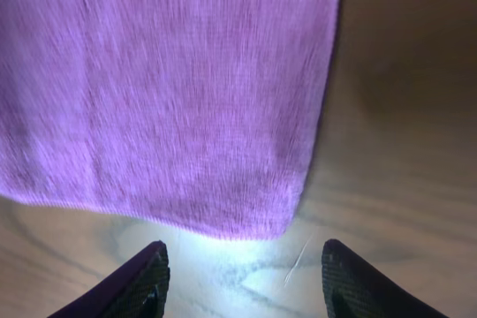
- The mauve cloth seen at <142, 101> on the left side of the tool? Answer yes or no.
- yes
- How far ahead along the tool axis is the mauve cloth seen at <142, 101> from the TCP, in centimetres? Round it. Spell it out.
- ten centimetres
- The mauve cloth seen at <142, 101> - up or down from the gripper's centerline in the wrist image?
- up
